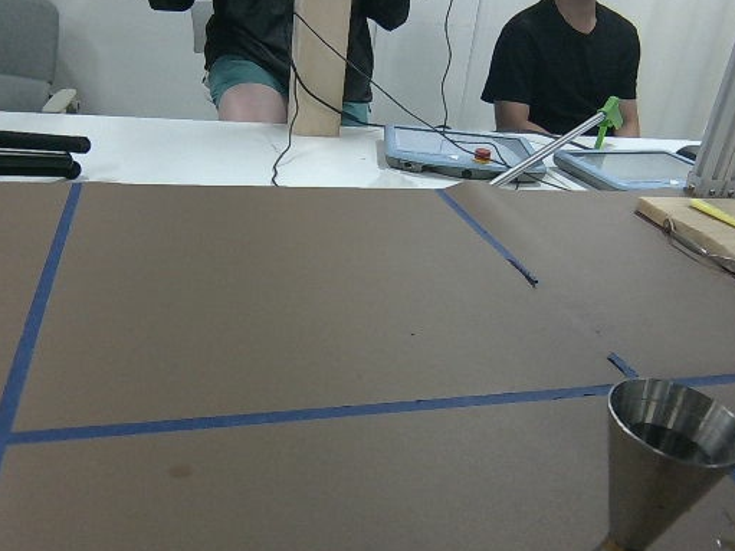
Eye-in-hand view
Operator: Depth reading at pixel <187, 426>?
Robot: Approximately 378 mm.
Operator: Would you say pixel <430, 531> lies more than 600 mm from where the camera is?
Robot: No.
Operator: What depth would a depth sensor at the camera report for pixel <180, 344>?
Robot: Approximately 450 mm.
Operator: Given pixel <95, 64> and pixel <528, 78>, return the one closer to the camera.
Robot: Pixel <528, 78>.
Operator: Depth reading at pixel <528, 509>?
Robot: Approximately 351 mm.
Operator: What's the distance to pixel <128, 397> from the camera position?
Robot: Approximately 395 mm.
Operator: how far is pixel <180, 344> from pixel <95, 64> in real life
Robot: Approximately 2197 mm.
